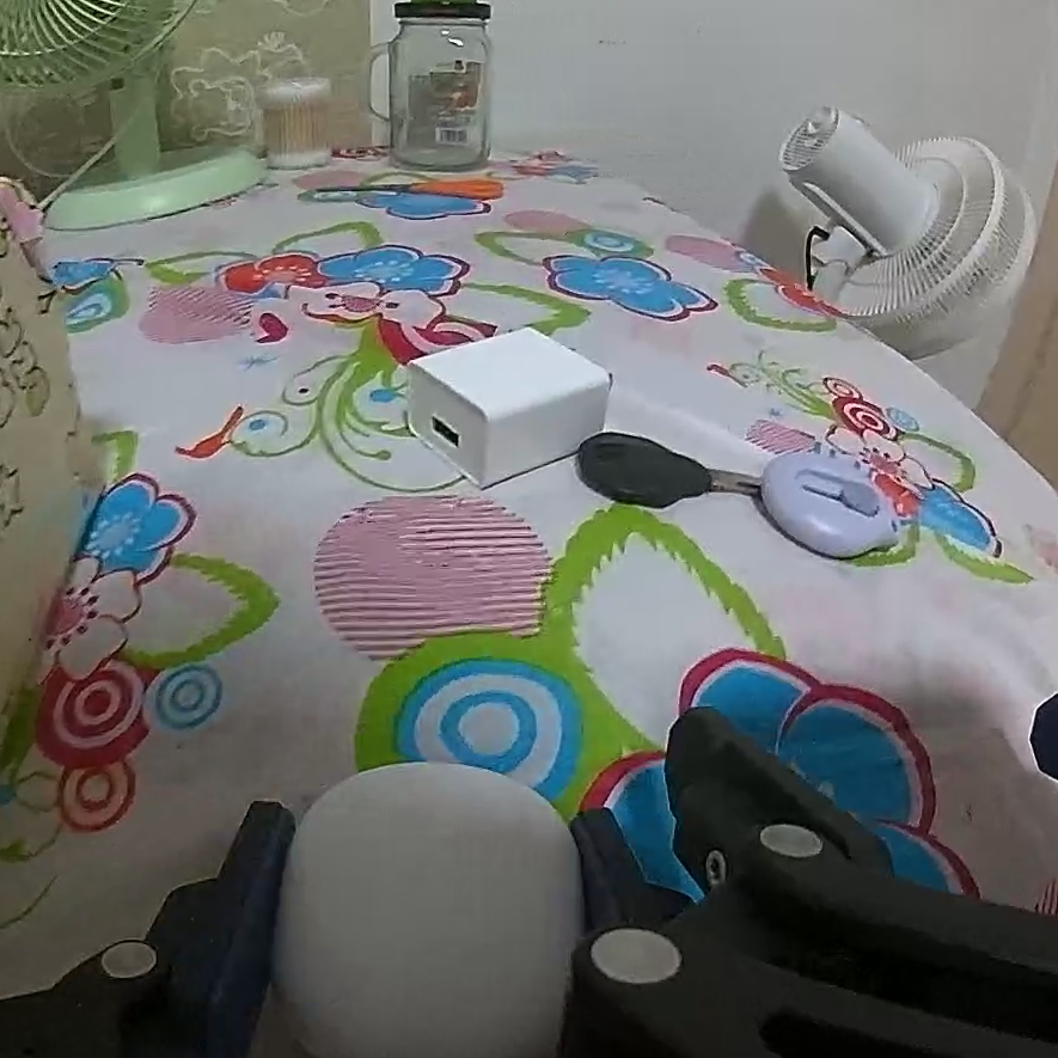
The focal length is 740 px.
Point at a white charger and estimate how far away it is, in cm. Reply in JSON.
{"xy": [512, 403], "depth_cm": 18.4}
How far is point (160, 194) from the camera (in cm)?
41.3
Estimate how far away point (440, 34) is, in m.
0.400
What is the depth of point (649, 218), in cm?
40.3
